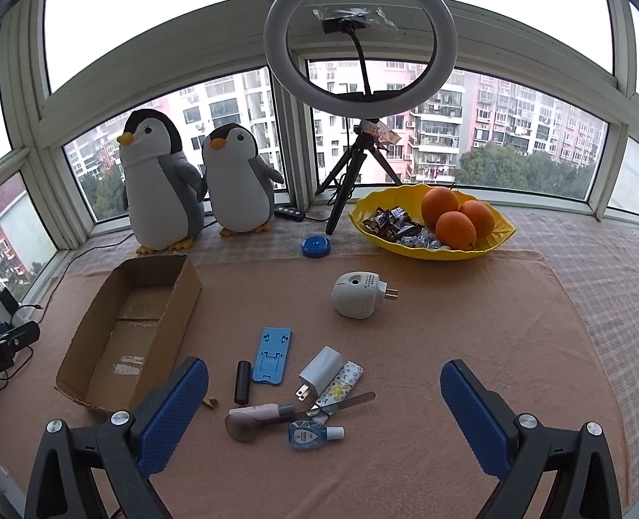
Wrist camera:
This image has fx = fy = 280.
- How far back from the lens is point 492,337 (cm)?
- About 30.5 centimeters from the camera.
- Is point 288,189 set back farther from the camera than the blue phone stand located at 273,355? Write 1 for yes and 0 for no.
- 1
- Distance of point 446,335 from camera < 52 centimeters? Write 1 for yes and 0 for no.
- 1
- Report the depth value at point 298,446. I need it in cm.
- Looks like 22.5 centimeters.
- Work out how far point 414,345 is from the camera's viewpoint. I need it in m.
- 0.314 meters, roughly.
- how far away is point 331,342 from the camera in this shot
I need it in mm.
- I'd estimate 331 millimeters.
